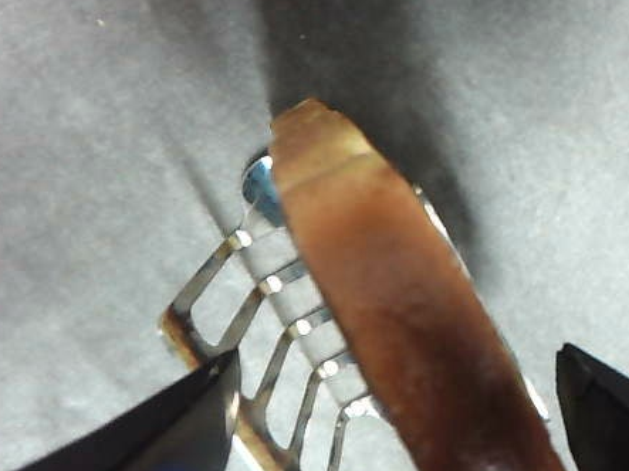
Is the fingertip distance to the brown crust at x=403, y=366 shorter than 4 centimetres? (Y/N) Y.
